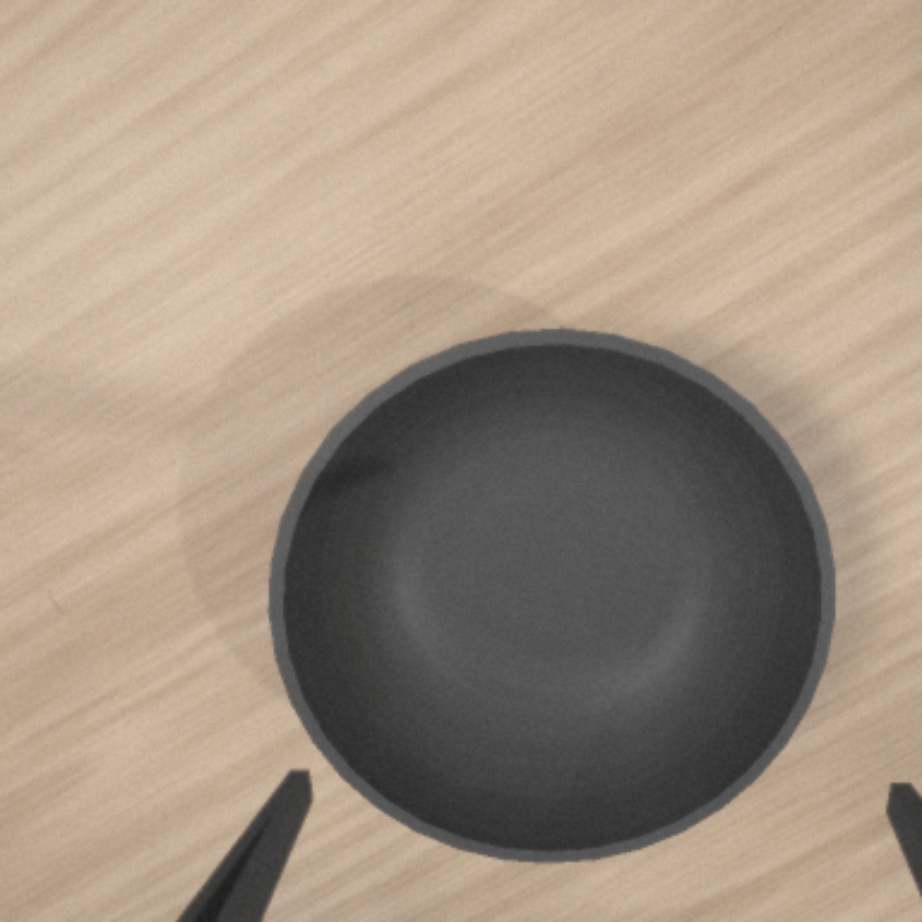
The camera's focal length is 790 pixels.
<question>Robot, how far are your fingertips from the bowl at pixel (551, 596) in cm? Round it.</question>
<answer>Distance is 10 centimeters.</answer>
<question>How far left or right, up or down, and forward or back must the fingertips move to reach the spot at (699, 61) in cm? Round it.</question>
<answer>You'd move 2 centimeters right, 10 centimeters up and 12 centimeters forward.</answer>
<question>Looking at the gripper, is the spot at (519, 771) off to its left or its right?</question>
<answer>Left, no doubt.</answer>
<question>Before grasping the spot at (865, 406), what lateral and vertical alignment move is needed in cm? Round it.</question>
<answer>Just 6 centimeters right and 2 centimeters up.</answer>
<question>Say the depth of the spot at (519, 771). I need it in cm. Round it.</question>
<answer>19 centimeters, roughly.</answer>
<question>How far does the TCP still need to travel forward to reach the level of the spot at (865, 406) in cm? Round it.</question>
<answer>About 11 centimeters.</answer>
